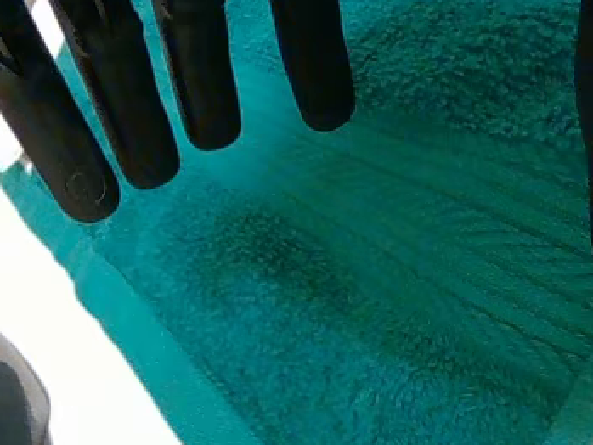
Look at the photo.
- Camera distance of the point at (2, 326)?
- approx. 30.5 cm
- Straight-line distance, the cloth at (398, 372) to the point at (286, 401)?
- approx. 3.2 cm
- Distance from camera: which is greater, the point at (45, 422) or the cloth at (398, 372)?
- the point at (45, 422)
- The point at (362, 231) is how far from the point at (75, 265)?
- approx. 15.0 cm
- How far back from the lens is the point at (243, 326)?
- approx. 17.4 cm
